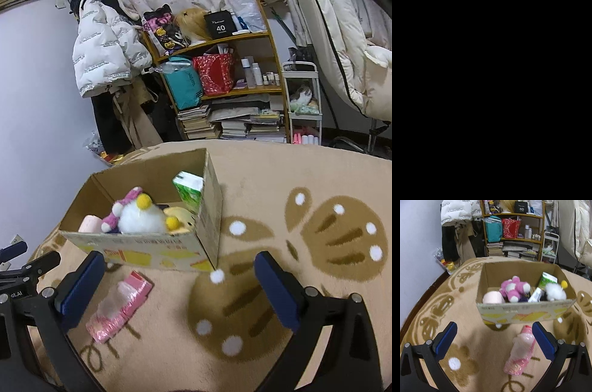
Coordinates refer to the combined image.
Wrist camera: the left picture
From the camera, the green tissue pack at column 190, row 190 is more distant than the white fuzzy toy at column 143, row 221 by 76 millimeters.
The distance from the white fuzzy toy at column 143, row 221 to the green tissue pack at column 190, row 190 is 96 millimeters.
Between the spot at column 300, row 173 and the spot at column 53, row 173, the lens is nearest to the spot at column 300, row 173.
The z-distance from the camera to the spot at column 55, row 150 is 962 millimeters.
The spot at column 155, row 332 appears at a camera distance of 201 millimeters.
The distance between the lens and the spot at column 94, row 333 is 192 millimeters.
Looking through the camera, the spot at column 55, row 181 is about 1004 millimeters away.
